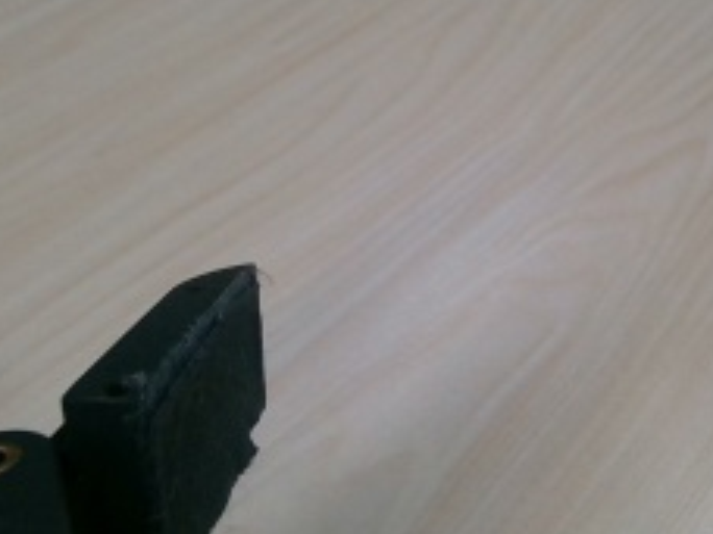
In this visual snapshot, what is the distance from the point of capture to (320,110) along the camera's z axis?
1.044ft

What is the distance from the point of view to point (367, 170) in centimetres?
29.8

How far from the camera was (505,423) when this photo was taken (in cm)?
23.6

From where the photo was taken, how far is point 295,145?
0.31m

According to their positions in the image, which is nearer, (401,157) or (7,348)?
(7,348)

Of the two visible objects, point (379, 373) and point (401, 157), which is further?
point (401, 157)

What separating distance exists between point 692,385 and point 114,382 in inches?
8.97

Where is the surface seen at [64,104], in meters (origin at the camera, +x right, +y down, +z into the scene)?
(-0.130, -0.073, 0.323)

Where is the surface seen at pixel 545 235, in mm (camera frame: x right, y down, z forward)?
(80, -13, 277)

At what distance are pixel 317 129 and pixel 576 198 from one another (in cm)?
12.0

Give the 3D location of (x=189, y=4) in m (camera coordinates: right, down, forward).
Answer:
(-0.084, -0.135, 0.359)

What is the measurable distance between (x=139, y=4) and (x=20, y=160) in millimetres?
108

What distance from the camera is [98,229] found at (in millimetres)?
286

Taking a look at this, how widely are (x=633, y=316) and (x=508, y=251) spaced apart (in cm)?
5.6

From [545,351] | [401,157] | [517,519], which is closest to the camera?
[517,519]

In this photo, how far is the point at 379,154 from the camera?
0.993 ft

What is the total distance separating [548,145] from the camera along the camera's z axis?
304 mm

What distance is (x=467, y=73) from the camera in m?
0.33

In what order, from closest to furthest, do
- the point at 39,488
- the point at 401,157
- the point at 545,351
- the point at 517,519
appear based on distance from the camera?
the point at 39,488 < the point at 517,519 < the point at 545,351 < the point at 401,157

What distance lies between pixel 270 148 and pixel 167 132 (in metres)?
0.05

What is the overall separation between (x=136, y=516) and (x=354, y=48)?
0.30 meters

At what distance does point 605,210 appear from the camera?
284 millimetres
